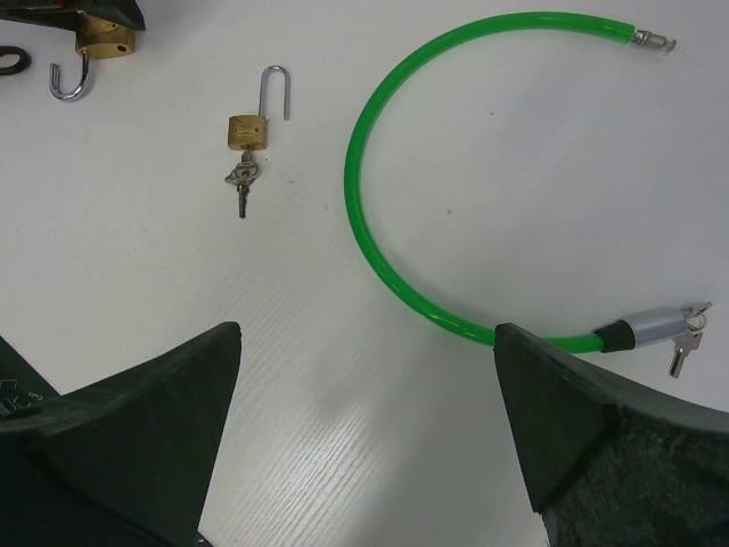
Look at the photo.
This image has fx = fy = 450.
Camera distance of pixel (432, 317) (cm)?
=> 32.1
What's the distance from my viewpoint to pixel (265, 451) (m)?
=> 0.315
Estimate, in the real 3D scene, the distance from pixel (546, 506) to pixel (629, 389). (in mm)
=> 39
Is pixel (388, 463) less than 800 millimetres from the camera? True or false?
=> true
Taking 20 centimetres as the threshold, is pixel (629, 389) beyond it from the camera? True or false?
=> false
